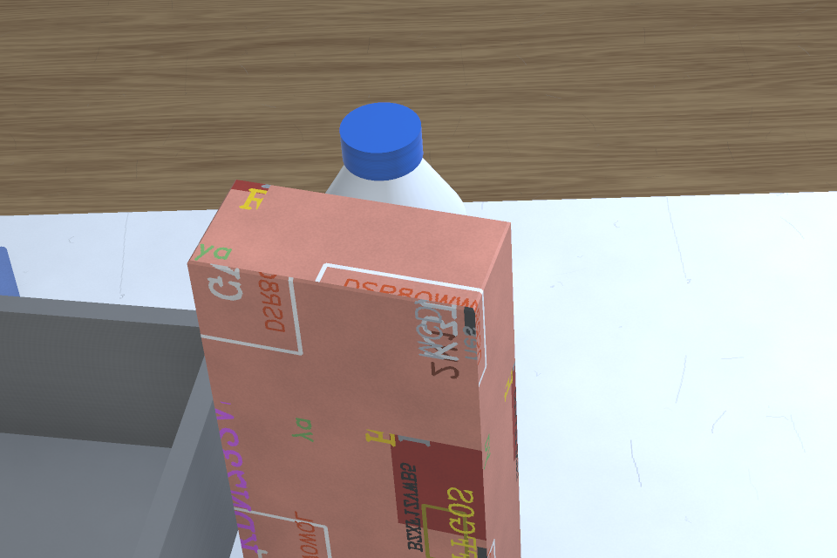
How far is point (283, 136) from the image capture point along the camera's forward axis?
6.604 ft

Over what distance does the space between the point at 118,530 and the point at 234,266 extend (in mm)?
199

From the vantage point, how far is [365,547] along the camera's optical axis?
2.115 ft

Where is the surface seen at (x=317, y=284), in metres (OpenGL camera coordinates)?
(-0.031, -0.002, -0.562)

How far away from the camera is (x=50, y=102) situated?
2.08m

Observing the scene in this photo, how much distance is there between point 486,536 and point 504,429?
37 millimetres

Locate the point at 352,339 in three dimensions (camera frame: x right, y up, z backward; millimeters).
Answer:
(-21, -19, -574)

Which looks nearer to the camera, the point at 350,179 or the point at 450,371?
the point at 450,371

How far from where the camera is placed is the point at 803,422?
753 mm

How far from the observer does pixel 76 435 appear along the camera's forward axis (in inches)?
30.04

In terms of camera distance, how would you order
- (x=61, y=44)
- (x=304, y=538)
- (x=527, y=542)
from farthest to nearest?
(x=61, y=44), (x=527, y=542), (x=304, y=538)

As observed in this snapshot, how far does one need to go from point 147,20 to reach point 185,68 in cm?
11.4

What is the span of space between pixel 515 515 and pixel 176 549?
12.2 centimetres

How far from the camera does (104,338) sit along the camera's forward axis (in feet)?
2.36

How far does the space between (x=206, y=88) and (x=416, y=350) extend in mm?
1555

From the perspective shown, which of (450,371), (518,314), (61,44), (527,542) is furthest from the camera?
(61,44)

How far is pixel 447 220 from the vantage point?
0.58 meters

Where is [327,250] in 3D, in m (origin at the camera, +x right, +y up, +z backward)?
(-0.028, 0.009, -0.572)

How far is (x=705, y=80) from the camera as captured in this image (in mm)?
2043

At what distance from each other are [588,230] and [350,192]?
196 mm

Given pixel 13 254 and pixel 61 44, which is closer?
pixel 13 254

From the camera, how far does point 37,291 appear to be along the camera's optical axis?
2.749 ft
